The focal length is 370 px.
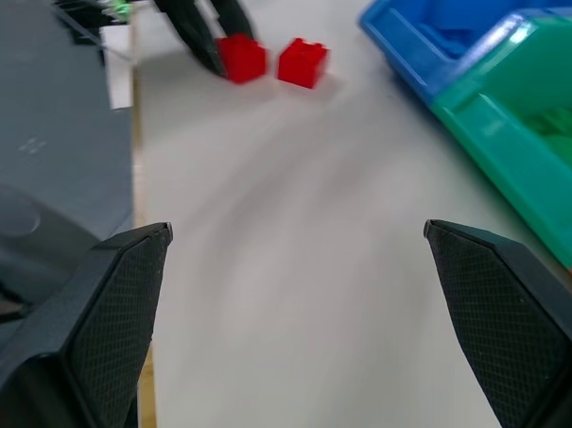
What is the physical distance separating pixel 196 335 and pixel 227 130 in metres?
0.14

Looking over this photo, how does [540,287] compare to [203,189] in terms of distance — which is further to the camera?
[203,189]

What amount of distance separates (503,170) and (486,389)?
0.16 m

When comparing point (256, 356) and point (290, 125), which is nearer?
point (256, 356)

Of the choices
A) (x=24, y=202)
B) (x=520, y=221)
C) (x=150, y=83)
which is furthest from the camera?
(x=24, y=202)

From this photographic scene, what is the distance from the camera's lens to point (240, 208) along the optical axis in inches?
8.43

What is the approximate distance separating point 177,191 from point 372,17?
202 millimetres

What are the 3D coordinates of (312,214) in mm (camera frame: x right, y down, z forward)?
(15, 0, 216)

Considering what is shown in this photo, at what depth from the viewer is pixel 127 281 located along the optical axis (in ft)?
0.24

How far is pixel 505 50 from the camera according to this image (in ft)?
0.69

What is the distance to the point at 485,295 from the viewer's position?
75 millimetres

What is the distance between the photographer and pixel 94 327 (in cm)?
6.0

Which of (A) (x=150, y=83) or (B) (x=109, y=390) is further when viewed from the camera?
(A) (x=150, y=83)

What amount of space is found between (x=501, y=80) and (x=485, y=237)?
0.18 metres

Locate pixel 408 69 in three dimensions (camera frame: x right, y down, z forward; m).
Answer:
(0.084, -0.099, 0.254)

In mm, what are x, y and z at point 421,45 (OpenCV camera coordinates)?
(92, -114, 251)

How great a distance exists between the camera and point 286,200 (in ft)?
0.73

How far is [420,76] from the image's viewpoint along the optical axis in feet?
0.80

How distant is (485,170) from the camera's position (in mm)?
213

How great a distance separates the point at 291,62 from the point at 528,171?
0.17 m

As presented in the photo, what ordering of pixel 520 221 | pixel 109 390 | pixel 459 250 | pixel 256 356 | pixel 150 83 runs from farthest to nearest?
pixel 150 83 → pixel 520 221 → pixel 256 356 → pixel 459 250 → pixel 109 390

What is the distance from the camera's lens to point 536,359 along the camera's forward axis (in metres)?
0.06
